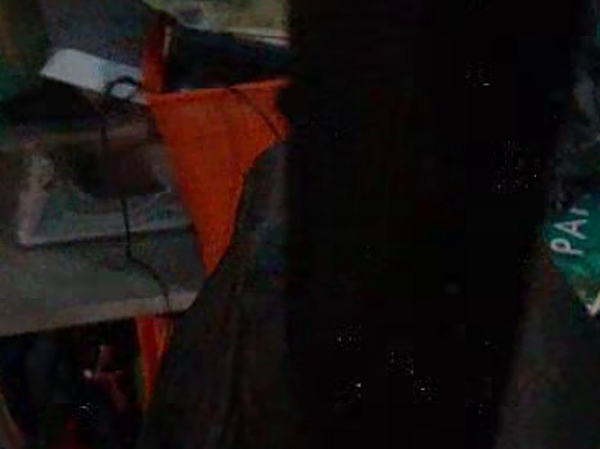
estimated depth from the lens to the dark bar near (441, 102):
4.2 cm.
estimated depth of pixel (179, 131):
47.0 cm.
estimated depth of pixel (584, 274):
55.9 cm.
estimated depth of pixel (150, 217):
67.2 cm.
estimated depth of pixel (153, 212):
67.4 cm.
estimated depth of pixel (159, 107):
45.9 cm.
